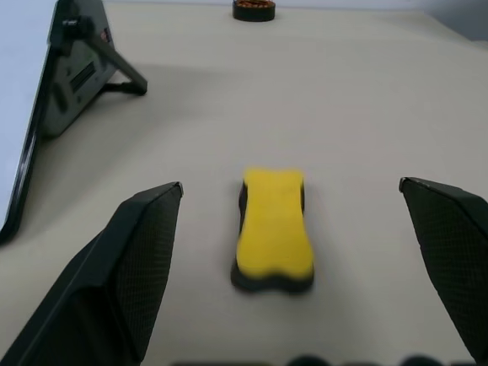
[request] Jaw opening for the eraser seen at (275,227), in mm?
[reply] 33 mm
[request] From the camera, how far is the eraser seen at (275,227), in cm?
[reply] 16.5 cm
